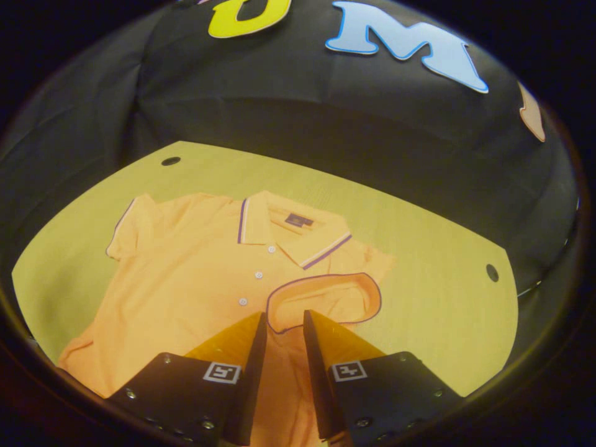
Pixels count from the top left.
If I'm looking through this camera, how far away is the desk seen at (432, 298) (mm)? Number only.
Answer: 223
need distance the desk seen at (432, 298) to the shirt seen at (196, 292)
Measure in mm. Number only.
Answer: 314
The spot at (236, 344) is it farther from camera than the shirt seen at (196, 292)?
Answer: No.
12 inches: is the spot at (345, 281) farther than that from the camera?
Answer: No.
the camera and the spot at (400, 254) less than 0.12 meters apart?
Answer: No.
